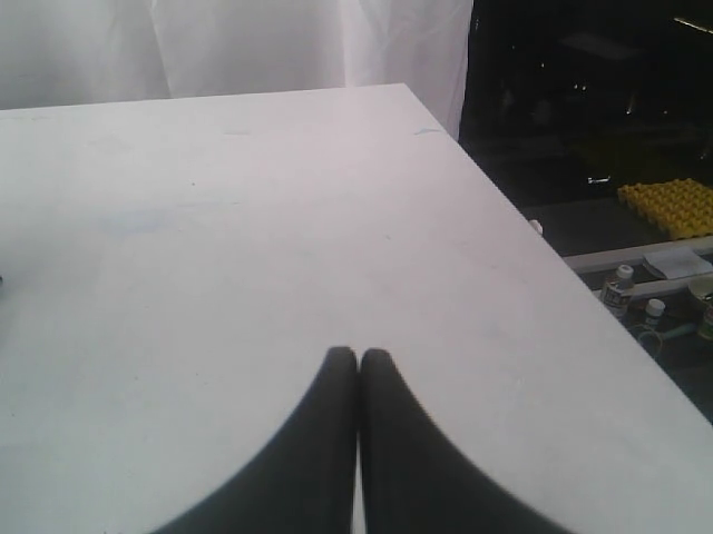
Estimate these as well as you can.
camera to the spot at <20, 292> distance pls Looks like 0.395 m.
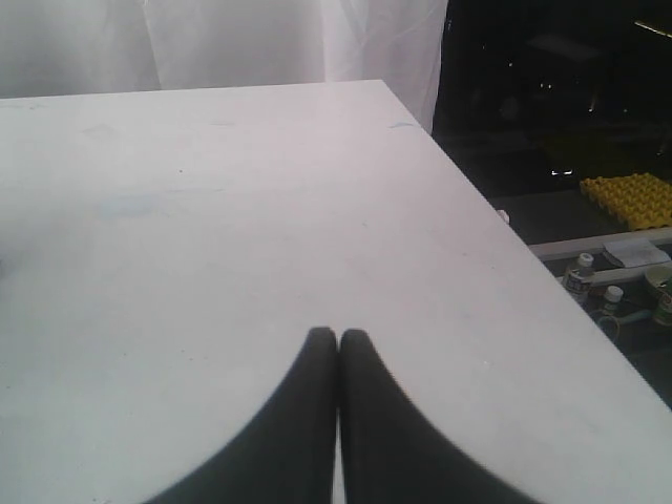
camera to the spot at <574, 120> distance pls Looks like 2.239 m.
